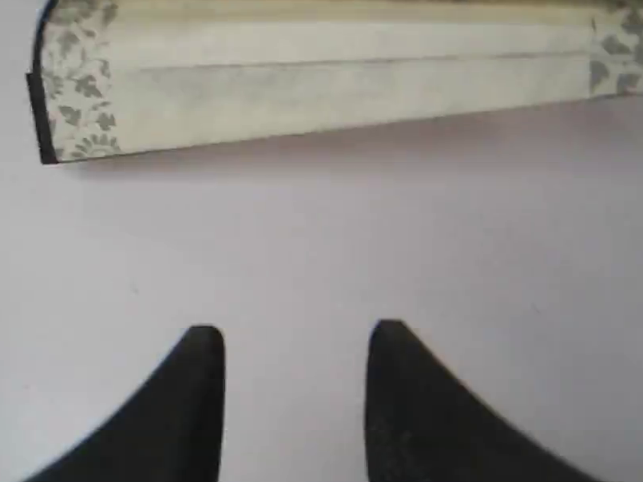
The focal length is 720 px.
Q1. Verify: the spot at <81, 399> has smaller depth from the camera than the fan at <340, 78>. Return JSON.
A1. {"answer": false}

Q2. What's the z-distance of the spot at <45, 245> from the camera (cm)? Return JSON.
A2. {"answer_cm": 26}

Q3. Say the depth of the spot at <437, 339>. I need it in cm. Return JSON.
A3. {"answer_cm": 27}

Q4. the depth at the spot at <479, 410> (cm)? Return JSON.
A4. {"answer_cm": 9}

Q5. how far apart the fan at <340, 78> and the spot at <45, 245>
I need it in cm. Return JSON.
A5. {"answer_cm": 13}

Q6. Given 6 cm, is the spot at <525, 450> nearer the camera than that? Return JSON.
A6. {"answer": false}

